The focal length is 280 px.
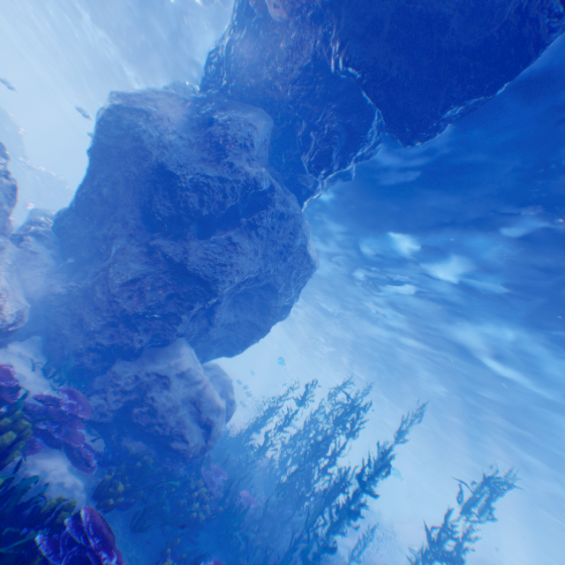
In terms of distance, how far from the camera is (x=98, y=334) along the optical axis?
865 centimetres

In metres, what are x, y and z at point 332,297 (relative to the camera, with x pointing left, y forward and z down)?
(-3.95, 22.34, 1.15)

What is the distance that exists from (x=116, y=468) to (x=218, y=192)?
817 cm

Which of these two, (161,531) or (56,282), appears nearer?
(161,531)

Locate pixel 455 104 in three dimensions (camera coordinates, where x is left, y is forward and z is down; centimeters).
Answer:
(-399, 653, -411)

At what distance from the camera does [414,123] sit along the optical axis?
718 cm

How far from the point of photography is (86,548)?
4.03 meters

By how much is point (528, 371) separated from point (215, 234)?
1467 cm

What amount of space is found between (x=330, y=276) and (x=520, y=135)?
44.8 feet

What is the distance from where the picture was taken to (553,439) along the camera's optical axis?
1465cm

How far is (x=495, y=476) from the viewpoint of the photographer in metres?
9.56

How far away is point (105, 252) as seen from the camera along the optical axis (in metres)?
9.04

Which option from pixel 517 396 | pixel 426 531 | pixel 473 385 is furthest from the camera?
pixel 473 385

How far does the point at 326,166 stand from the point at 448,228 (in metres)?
5.32

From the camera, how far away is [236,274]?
936cm

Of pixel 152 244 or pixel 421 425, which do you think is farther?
pixel 421 425

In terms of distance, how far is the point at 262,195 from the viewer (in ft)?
32.2

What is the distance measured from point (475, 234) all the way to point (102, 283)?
12.4m

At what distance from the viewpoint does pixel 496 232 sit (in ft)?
30.5

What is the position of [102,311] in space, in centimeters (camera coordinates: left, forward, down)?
(545, 857, 87)

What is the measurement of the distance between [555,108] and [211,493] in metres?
13.7

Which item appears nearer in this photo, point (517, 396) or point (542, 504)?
point (517, 396)

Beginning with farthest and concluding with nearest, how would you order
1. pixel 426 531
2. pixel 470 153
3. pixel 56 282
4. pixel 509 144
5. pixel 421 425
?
pixel 421 425 > pixel 426 531 > pixel 56 282 > pixel 470 153 > pixel 509 144
